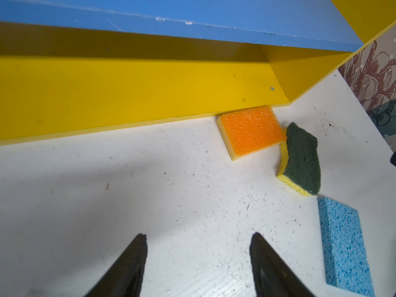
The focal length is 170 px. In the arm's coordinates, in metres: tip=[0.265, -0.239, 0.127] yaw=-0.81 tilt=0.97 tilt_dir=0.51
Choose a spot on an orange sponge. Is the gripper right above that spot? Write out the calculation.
Orange sponge: at (251, 130)
Spot straight below the gripper: (163, 235)
Error right in the picture ~ 0.129 m
Error up in the picture ~ 0.144 m
Picture right, in the arm's axes = (cos(yaw), sin(yaw)) = (cos(-0.81), sin(-0.81)) = (0.689, -0.724)
Picture up, in the arm's axes = (-sin(yaw), cos(yaw)) = (0.724, 0.689)
Move = error right * picture right + error up * picture up = 0.129 * (0.689, -0.724) + 0.144 * (0.724, 0.689) = (0.193, 0.006) m
Target = tip + move = (0.265, -0.239) + (0.193, 0.006) = (0.458, -0.233) m
Distance to move = sqrt(0.193**2 + 0.006**2) = 0.193 m
Lined up (within 0.02 m)? 0.193 >= 0.02, so no
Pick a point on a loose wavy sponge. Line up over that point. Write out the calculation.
Loose wavy sponge: at (302, 159)
Spot straight below the gripper: (163, 235)
Error right in the picture ~ 0.222 m
Error up in the picture ~ 0.107 m
Picture right, in the arm's axes = (cos(yaw), sin(yaw)) = (cos(-0.81), sin(-0.81)) = (0.689, -0.724)
Picture up, in the arm's axes = (-sin(yaw), cos(yaw)) = (0.724, 0.689)
Move = error right * picture right + error up * picture up = 0.222 * (0.689, -0.724) + 0.107 * (0.724, 0.689) = (0.230, -0.087) m
Target = tip + move = (0.265, -0.239) + (0.230, -0.087) = (0.495, -0.326) m
Distance to move = sqrt(0.230**2 + (-0.087)**2) = 0.246 m
Lined up to begin with (within 0.02 m)? 0.246 >= 0.02, so no
